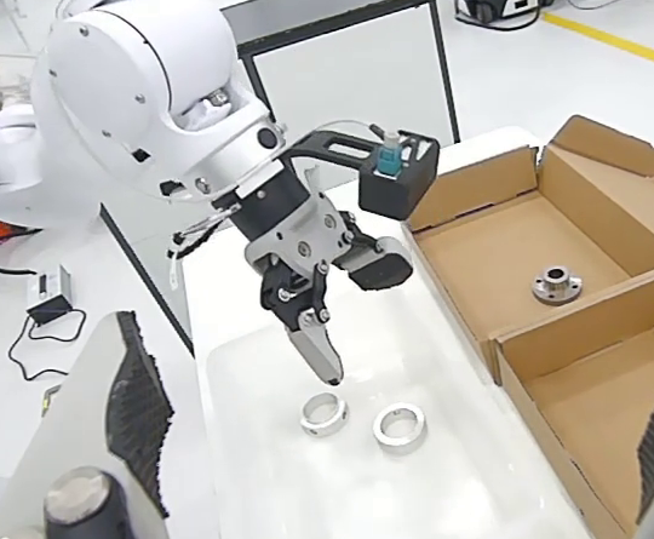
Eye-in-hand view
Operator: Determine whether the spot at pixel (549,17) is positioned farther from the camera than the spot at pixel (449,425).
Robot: yes
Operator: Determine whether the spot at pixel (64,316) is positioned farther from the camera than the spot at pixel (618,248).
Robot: yes
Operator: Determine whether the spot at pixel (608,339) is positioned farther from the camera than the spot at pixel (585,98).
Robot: no
